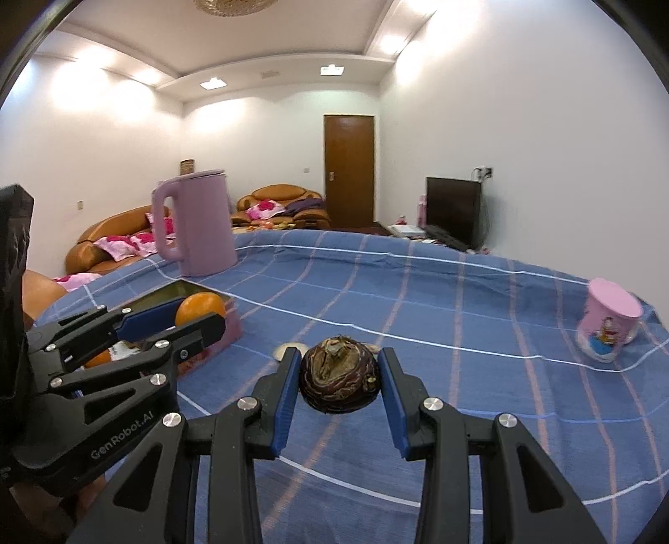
**Which of these is closer to the viewer: the spot at x=173, y=96 or the spot at x=531, y=404?**
The spot at x=531, y=404

**Which of these is closer to the viewer: the spot at x=451, y=229 or the spot at x=435, y=169?**
The spot at x=451, y=229

**Which of these is closer to the viewer: the spot at x=407, y=93 or the spot at x=294, y=146?**
The spot at x=407, y=93

**Report the point-to-point distance between the spot at x=451, y=229 and the spot at x=407, y=93.**
207 cm

**From this vantage point, how far off is the spot at x=511, y=220?**
122 cm

**Taking depth into account, what's the distance between the spot at x=531, y=404 and the spot at x=173, y=96?**
525 cm

